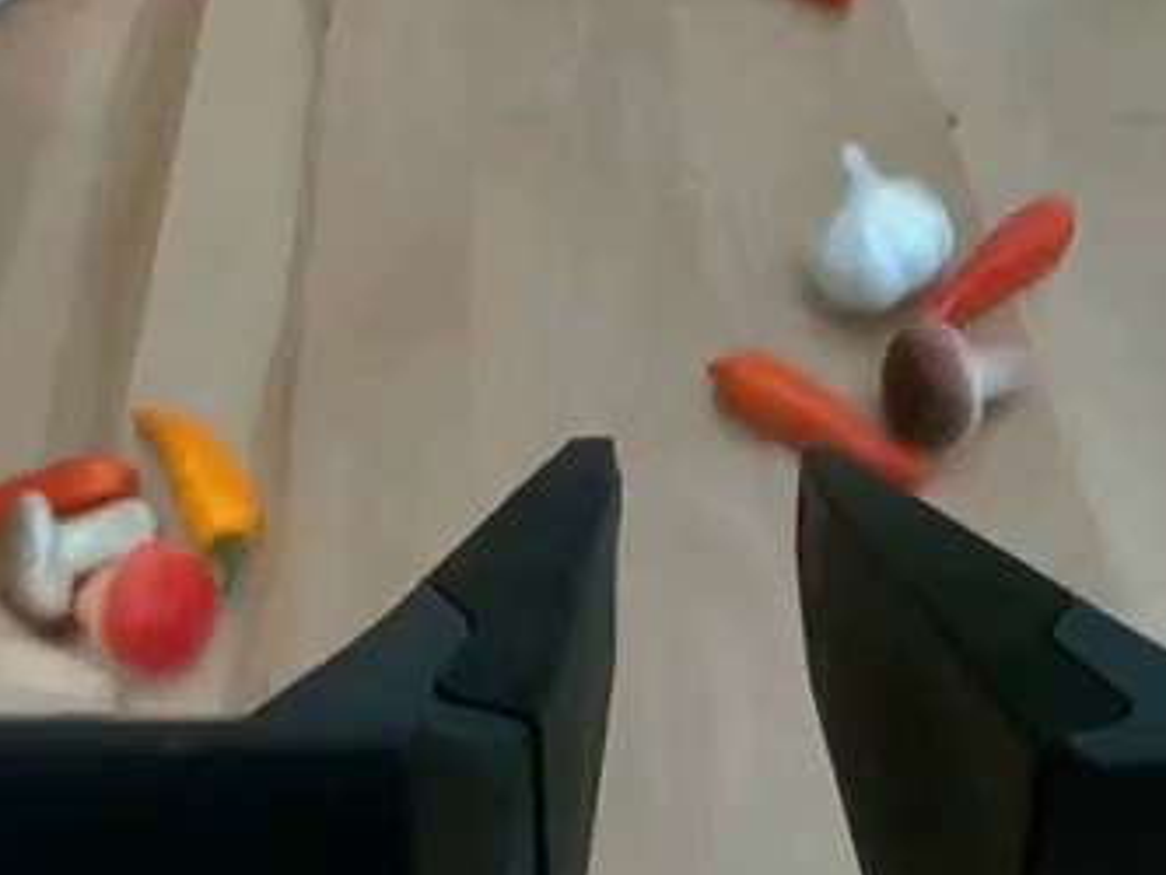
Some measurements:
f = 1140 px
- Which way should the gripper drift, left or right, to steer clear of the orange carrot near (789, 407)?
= left
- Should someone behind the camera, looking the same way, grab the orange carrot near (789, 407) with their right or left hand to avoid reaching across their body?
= right
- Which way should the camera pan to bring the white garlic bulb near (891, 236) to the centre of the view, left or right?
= right
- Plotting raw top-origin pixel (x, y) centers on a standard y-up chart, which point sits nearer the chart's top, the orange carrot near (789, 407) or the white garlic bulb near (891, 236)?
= the orange carrot
